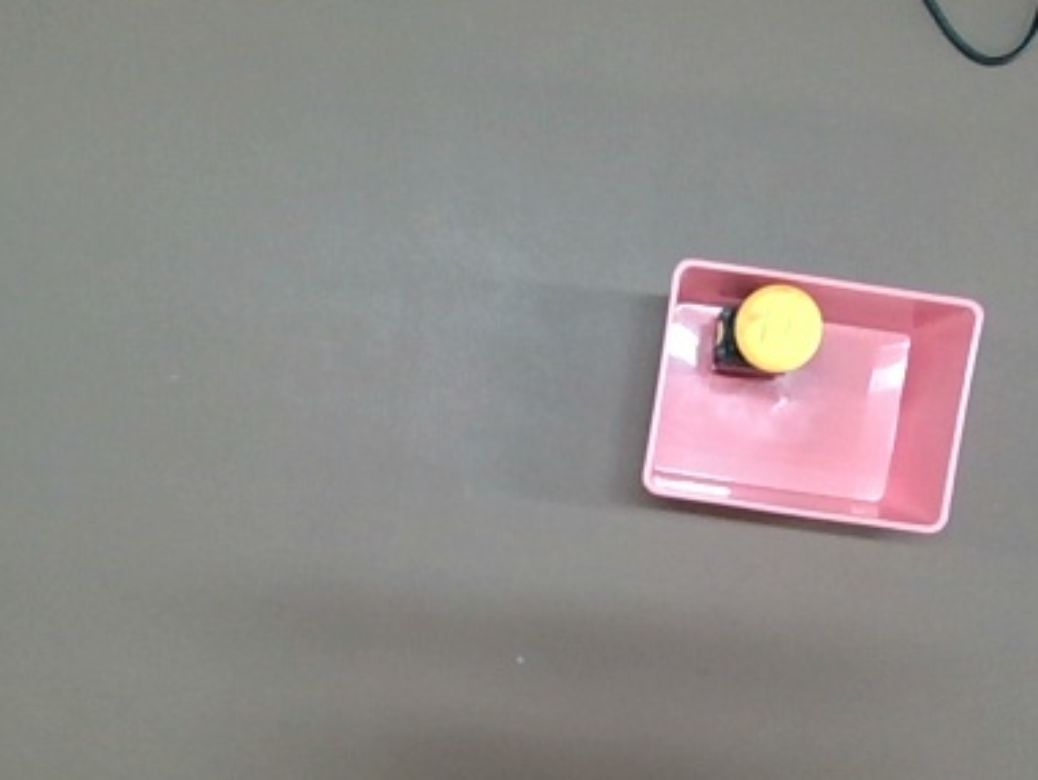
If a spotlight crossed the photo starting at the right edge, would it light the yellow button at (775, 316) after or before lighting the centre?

before

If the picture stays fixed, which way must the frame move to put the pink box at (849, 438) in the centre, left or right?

right

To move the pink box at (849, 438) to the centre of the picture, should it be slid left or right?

left

